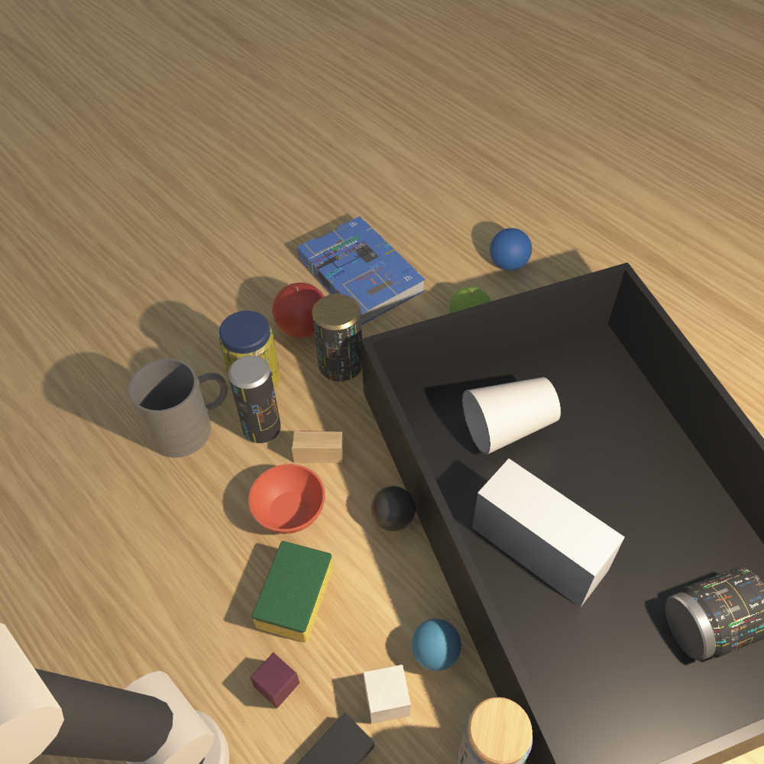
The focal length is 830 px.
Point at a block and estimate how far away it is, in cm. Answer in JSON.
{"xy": [545, 532], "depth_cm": 95.4}
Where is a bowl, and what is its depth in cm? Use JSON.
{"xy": [286, 498], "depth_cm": 108.6}
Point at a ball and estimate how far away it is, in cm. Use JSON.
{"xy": [510, 249], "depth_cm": 128.6}
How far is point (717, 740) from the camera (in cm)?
79.1
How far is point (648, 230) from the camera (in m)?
1.389
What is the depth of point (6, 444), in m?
1.148
